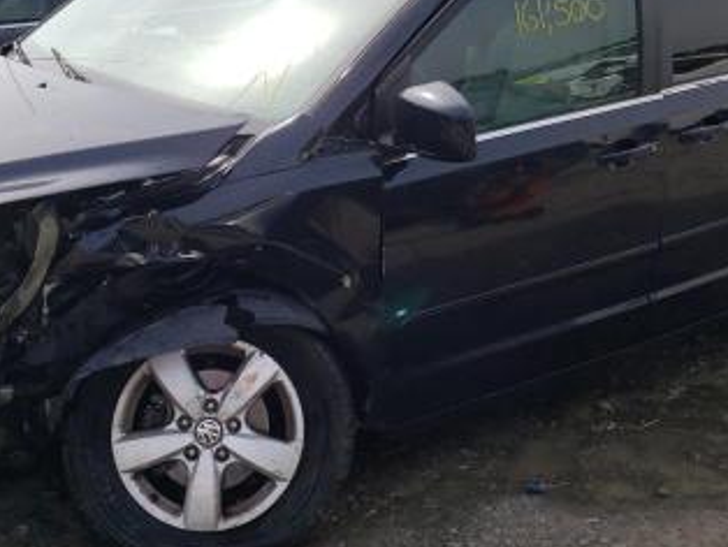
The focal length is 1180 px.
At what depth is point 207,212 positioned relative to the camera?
116 inches

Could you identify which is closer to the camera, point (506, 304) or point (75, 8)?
point (506, 304)

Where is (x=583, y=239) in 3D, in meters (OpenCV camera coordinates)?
(0.67, -0.10, 3.63)

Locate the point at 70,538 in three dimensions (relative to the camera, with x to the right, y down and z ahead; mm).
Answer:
(-808, 729, 3321)

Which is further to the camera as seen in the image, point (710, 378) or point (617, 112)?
point (710, 378)

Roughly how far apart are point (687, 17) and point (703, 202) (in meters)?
0.62

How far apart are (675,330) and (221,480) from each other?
1.77 metres

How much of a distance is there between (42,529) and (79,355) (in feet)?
2.30

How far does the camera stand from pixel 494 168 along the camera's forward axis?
336cm

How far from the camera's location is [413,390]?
340 cm

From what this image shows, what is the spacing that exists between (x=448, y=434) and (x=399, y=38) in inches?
56.6

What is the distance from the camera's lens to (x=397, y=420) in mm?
3414

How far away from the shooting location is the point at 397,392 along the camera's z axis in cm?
337

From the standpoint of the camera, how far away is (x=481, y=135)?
3375 millimetres

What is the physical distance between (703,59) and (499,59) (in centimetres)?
89

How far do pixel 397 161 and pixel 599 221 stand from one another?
80 cm

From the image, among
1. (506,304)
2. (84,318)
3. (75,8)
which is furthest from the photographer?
(75,8)

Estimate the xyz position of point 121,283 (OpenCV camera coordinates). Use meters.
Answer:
(-0.59, 0.02, 2.91)

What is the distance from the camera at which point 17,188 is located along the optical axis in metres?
2.80

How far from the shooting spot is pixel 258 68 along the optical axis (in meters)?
3.34

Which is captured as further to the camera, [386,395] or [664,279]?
[664,279]

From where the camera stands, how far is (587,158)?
3.56 meters

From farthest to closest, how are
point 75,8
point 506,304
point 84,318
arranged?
point 75,8 > point 506,304 > point 84,318
